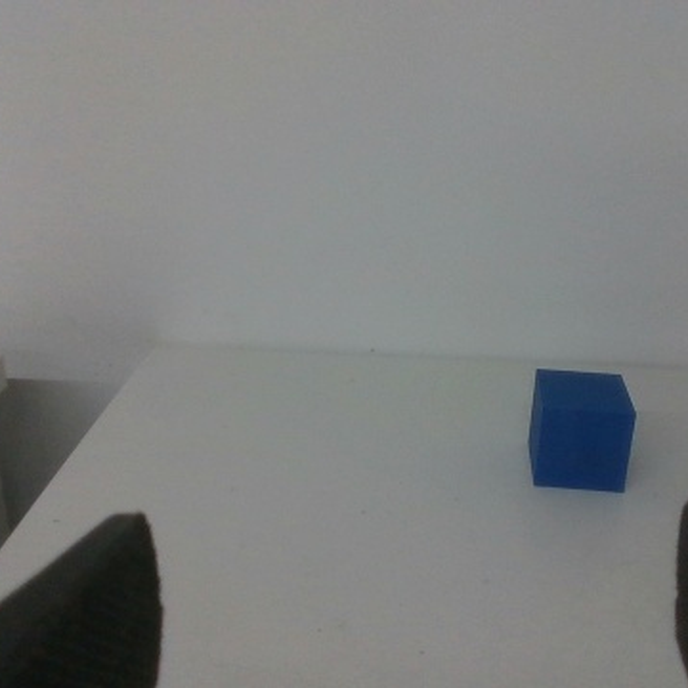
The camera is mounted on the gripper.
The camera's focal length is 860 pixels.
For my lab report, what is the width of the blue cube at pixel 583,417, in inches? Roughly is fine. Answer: 2 in
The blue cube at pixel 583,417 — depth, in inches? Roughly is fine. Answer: 19 in
